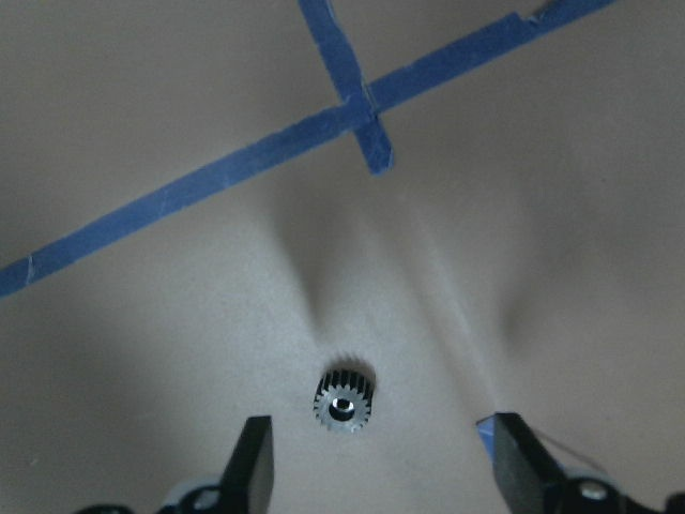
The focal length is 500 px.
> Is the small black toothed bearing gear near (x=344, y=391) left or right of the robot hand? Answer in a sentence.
With respect to the fingers, the small black toothed bearing gear near (x=344, y=391) is located on the left.
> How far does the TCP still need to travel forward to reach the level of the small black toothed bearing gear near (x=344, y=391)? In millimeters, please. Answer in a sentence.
The axial distance from the jaws to the small black toothed bearing gear near (x=344, y=391) is 22 millimeters.
